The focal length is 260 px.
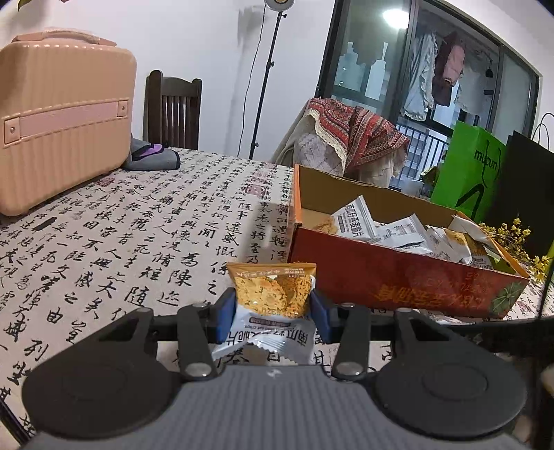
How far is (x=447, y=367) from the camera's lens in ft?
0.166

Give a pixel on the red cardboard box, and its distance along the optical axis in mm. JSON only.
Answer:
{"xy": [398, 277], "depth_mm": 212}

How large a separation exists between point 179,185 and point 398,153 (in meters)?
1.146

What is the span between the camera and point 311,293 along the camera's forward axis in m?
0.144

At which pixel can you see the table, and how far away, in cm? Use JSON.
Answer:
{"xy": [139, 235], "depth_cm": 26.3}

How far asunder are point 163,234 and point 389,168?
3.944 ft

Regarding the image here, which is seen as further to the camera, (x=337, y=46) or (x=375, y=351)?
(x=337, y=46)

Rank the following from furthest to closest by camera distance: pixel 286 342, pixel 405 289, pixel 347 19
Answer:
pixel 347 19, pixel 405 289, pixel 286 342

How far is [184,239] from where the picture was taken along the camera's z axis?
0.282 meters

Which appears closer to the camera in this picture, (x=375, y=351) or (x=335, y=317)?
(x=335, y=317)

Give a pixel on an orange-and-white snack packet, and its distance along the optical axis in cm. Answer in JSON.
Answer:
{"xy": [274, 301], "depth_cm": 14.1}

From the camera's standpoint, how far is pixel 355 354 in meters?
0.066

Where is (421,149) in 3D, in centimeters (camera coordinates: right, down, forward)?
(218.5, -120.8, 328.2)

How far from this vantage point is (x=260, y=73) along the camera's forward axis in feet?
4.979

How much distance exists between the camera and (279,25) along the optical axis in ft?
4.474

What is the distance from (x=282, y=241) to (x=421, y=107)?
8.632ft

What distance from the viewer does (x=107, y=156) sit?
1.224 ft

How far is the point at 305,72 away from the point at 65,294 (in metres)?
1.912

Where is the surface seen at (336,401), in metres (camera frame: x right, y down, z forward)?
(0.014, 0.038, 0.048)

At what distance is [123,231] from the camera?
266 mm
